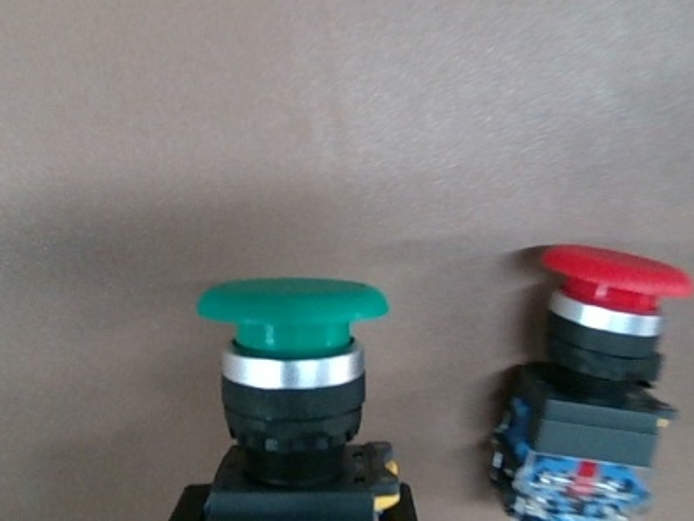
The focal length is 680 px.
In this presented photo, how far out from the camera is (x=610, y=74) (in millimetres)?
188

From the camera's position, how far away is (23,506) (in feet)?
0.652

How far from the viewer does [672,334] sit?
20.0 centimetres

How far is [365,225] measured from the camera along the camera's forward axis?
0.627 feet

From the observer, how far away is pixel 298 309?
0.420 feet

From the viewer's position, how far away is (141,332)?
0.632 feet

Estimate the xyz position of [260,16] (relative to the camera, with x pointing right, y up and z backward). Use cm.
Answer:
(-2.3, 6.5, -18.2)

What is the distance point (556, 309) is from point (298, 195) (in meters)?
0.076

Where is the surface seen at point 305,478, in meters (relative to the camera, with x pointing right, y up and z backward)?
(-0.008, -0.042, -0.130)

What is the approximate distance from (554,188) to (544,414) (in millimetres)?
63

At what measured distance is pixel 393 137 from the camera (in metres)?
0.188

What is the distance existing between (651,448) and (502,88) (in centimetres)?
10.3

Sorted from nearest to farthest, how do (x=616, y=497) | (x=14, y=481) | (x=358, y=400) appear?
(x=358, y=400), (x=616, y=497), (x=14, y=481)

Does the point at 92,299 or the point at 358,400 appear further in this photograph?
the point at 92,299

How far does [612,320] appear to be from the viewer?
171 mm

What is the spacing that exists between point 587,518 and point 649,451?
0.024 metres

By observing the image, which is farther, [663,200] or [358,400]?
[663,200]

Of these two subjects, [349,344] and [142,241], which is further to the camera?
[142,241]

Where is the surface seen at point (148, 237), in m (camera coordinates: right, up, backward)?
(-0.055, 0.006, -0.189)

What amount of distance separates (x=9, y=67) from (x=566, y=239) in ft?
0.527

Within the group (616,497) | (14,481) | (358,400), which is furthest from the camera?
(14,481)

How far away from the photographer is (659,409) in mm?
174

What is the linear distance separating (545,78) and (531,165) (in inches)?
0.95
